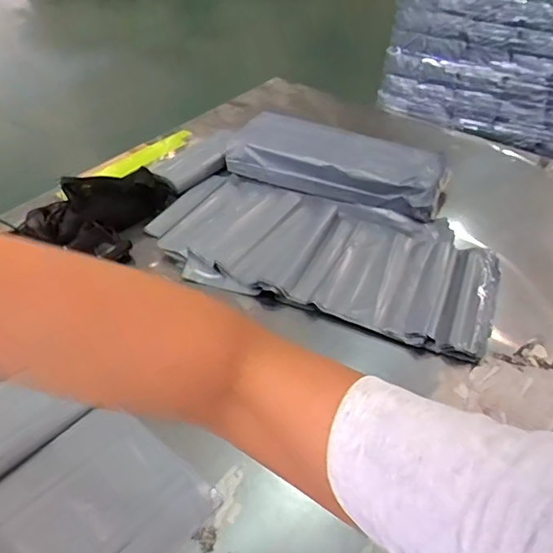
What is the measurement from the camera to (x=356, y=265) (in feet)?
4.230

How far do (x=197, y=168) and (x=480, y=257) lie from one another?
0.834 m

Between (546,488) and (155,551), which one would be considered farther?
(155,551)

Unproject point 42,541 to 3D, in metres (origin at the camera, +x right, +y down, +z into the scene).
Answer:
(-0.358, 0.405, 0.818)

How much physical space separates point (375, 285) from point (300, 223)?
0.301 meters

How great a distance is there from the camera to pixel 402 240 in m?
1.380

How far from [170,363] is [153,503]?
27.11 inches

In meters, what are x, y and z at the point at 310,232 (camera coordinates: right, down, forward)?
(0.088, -0.114, 1.403)

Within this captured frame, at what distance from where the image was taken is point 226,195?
4.822 feet

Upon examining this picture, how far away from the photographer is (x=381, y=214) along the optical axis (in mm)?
1536

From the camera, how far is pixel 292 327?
4.023ft

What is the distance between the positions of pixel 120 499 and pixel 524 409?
755 millimetres

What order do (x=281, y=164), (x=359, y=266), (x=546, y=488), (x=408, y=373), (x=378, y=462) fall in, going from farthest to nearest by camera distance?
1. (x=281, y=164)
2. (x=359, y=266)
3. (x=408, y=373)
4. (x=378, y=462)
5. (x=546, y=488)

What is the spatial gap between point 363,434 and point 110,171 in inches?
66.06

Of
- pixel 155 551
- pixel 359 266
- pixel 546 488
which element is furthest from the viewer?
pixel 359 266

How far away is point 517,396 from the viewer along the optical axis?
105.3 centimetres

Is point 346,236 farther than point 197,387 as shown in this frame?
Yes

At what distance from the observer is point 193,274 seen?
1304 mm

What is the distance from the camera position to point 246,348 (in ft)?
0.962

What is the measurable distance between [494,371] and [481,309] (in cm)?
17.6

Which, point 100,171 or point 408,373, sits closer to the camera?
point 408,373

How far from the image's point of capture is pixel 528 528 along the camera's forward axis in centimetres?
21.8

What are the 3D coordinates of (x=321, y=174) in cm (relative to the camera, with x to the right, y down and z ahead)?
(13.0, -29.6, 158.1)
